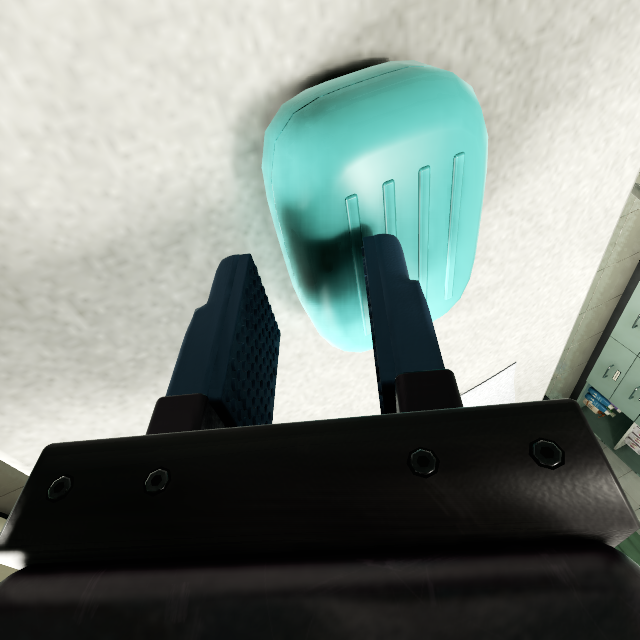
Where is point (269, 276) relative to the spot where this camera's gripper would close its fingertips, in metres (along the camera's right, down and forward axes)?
(-0.021, -0.009, 0.043)

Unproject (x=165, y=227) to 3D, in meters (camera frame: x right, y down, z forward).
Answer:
(-0.055, -0.033, 0.142)

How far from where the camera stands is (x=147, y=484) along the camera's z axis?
6.5 cm

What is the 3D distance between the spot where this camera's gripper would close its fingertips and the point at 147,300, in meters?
0.072

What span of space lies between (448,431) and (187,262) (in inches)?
4.83

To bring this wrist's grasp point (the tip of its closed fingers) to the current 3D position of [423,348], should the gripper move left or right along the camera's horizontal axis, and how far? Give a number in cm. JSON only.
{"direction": "right", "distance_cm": 2.3}

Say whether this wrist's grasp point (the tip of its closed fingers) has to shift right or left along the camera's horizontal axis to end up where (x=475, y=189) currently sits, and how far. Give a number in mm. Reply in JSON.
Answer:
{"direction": "right", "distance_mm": 52}

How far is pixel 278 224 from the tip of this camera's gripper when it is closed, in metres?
0.027

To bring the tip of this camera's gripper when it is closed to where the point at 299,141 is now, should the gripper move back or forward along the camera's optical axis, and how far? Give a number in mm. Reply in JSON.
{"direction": "back", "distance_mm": 23}

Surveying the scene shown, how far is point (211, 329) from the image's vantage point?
9.8 centimetres

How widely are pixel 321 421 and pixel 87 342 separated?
13.0 cm

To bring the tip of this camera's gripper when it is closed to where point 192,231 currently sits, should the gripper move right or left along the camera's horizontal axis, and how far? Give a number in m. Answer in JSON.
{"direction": "left", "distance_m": 0.046}

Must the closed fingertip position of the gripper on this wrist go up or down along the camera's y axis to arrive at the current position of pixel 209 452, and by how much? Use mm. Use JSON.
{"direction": "down", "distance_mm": 32}

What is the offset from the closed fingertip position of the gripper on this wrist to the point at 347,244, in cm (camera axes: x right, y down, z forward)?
(1.0, -1.4, -0.9)

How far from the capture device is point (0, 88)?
0.102m

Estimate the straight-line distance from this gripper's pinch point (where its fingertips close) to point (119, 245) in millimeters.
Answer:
72

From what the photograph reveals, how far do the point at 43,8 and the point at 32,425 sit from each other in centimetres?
15.6

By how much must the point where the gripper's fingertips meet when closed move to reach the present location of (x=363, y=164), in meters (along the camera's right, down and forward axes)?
(0.013, -0.032, -0.024)

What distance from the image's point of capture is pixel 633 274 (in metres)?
2.267

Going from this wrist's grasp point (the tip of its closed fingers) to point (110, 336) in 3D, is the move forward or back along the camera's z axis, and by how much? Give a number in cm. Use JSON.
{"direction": "forward", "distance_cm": 3.0}
